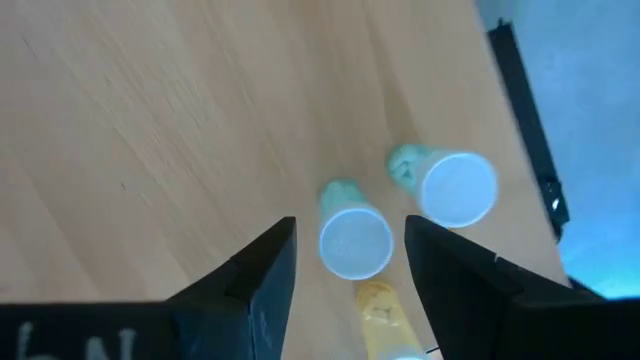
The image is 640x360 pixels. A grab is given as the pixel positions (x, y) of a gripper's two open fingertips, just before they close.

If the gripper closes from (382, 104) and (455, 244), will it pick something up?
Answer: Yes

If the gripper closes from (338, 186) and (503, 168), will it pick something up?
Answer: No

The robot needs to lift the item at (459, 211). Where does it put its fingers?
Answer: [[434, 242], [446, 96]]

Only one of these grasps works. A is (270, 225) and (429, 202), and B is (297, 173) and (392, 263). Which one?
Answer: B

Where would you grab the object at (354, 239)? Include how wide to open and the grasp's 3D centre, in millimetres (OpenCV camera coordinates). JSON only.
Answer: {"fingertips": [[294, 216], [401, 231]], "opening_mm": 46, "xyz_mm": [13, 19, 135]}

